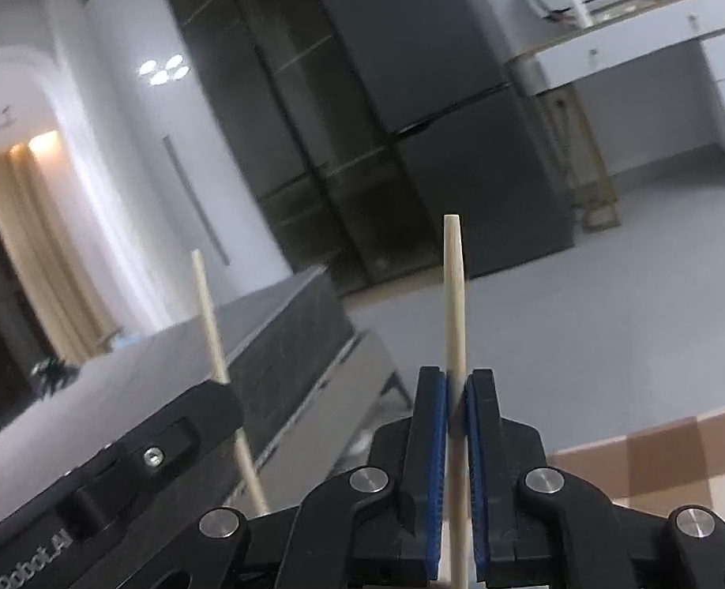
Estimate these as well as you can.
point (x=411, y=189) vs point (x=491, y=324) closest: point (x=491, y=324)
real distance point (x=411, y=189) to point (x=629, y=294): 0.98 m
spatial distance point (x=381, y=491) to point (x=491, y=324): 1.43 m
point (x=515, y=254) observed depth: 1.75 m
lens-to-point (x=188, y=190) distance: 2.44 m
